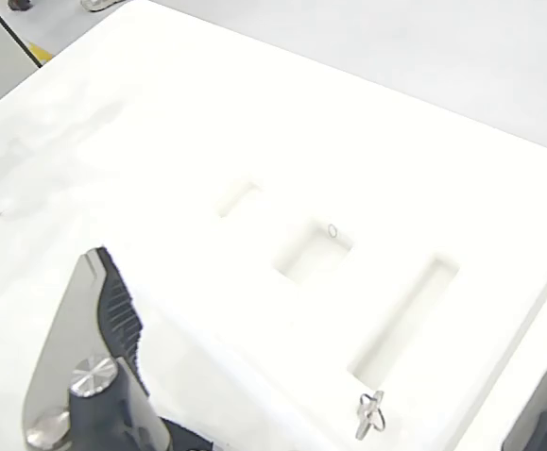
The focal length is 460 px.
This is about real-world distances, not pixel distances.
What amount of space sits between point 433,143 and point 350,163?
0.083 m

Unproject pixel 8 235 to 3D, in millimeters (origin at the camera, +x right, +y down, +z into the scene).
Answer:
(-277, 11, 528)

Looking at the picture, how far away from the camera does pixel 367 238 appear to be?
1.049ft

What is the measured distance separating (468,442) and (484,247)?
0.398 feet

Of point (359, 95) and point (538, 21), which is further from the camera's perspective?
point (538, 21)

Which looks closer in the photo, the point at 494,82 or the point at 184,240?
the point at 184,240

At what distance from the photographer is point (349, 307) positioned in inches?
11.64

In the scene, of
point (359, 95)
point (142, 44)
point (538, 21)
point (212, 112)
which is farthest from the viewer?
point (538, 21)

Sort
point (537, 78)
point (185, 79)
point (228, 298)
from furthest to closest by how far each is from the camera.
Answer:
point (537, 78) → point (185, 79) → point (228, 298)

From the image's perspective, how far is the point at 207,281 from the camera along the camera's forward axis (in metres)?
0.348

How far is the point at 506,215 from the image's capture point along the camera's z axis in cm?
29.1

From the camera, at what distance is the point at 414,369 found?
0.844 feet

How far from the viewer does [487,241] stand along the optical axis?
0.285 meters

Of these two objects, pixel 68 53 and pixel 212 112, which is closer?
pixel 212 112

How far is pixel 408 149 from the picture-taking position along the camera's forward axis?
0.385 metres

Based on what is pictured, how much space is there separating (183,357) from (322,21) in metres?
1.612

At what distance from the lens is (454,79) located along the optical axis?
128.7cm

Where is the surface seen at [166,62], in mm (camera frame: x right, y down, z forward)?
(-139, -208, 611)

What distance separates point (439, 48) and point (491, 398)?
1.370 metres

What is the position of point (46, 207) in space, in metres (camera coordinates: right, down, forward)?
(-0.240, -0.019, 0.529)

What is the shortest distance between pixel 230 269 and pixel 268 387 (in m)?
0.095

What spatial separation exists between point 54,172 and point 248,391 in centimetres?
38.9

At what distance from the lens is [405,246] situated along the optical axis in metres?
0.304
